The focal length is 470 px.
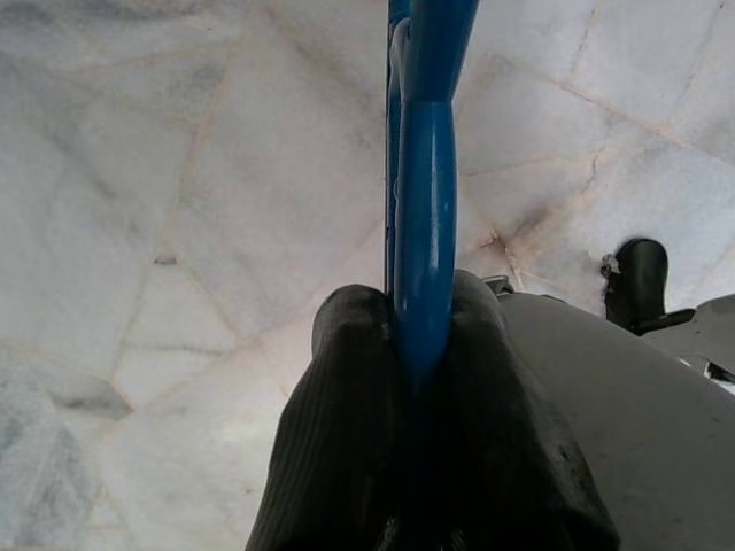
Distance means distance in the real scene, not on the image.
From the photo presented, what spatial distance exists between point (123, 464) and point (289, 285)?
1.253 ft

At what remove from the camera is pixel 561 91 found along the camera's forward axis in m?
0.594

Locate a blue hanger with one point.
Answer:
(425, 172)

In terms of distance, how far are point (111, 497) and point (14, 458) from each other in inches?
6.27

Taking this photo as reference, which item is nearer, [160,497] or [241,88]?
[241,88]

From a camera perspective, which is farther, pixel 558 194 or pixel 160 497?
pixel 160 497

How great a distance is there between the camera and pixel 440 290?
0.229 feet

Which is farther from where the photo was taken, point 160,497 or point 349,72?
point 160,497

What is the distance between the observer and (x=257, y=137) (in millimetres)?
621

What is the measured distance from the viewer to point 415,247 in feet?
0.227

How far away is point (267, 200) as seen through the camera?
2.073 ft

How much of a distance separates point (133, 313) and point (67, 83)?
0.325 meters

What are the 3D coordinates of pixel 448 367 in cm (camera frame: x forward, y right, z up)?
(6.6, 1.1, -1.3)

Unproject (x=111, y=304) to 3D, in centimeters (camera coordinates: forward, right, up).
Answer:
(66.5, -37.1, -4.3)

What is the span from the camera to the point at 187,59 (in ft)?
2.010

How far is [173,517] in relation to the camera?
0.711m

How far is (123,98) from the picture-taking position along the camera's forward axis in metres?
0.624

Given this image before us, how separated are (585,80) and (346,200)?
342 mm
